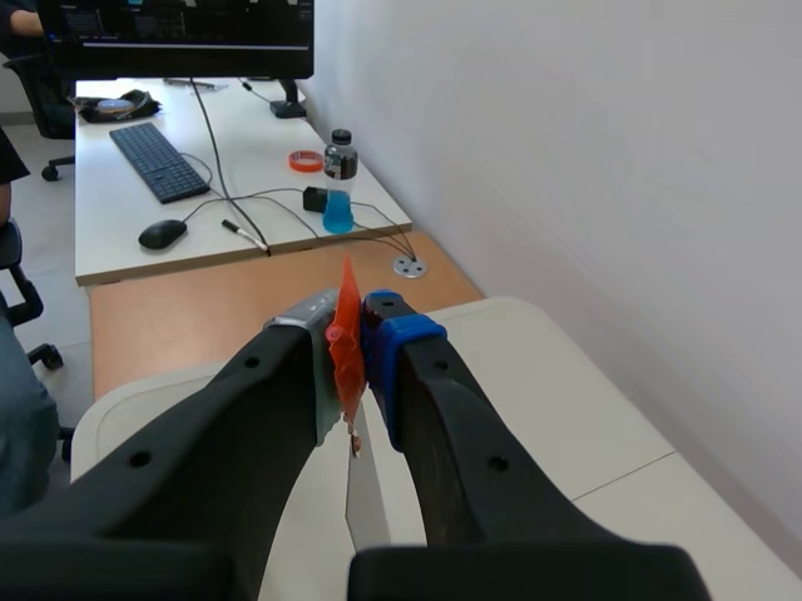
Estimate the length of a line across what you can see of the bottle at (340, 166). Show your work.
True span ≈ 22.9 cm
Edges: (339, 233), (342, 129)
Span in pixels = √((342 - 339)² + (233 - 129)²) = 104 px
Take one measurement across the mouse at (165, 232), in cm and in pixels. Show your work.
True span ≈ 9.6 cm
Edges: (141, 245), (184, 223)
Span in pixels = √((184 - 141)² + (245 - 223)²) = 48 px
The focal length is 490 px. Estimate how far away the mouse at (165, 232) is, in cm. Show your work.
Distance = focal length · true span / span in pixels = 490 · 9.6 / 48 = 98.0 cm
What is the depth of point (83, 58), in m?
1.115
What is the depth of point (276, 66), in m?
1.290
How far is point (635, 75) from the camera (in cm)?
62.4
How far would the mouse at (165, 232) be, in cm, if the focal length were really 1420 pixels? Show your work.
Distance = focal length · true span / span in pixels = 1420 · 9.6 / 48 = 284.0 cm
